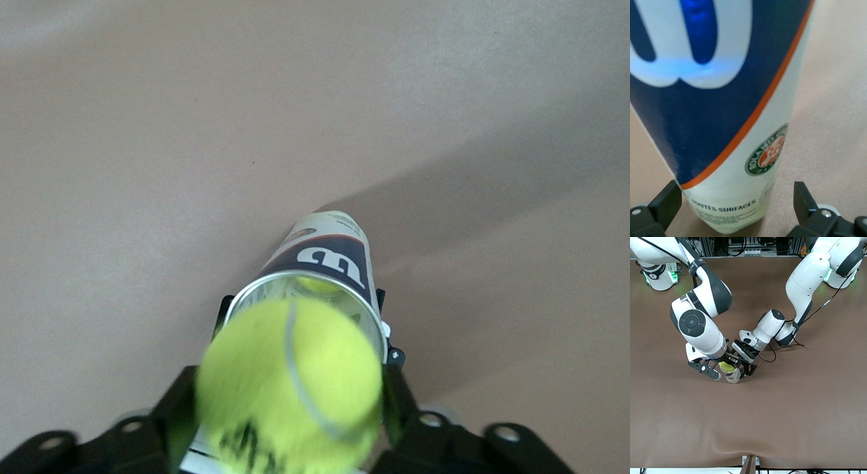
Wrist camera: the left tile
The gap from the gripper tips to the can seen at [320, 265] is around 5.2 cm.
